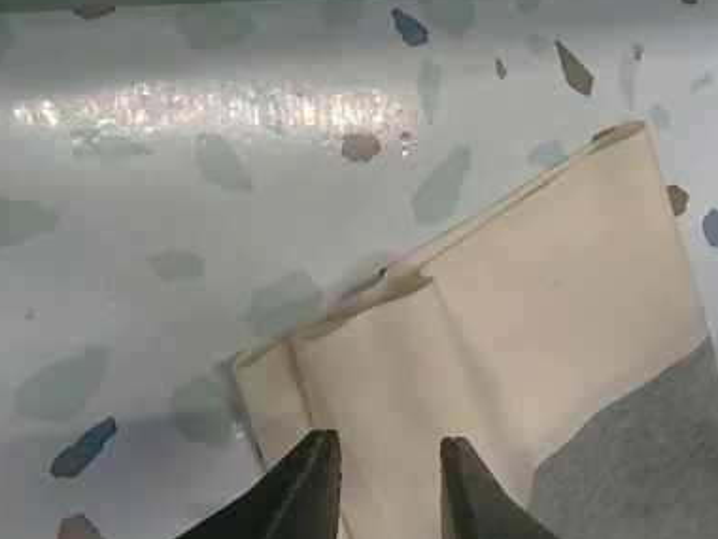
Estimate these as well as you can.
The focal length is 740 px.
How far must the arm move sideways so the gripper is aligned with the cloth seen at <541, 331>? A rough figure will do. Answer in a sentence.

Compared with the fingertips, the cloth seen at <541, 331> sits off to the side by 0.04 m right.

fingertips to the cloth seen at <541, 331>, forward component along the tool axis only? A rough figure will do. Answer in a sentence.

Counting only the direction the gripper points, the cloth seen at <541, 331> is ahead of the jaw tips by 0.06 m.

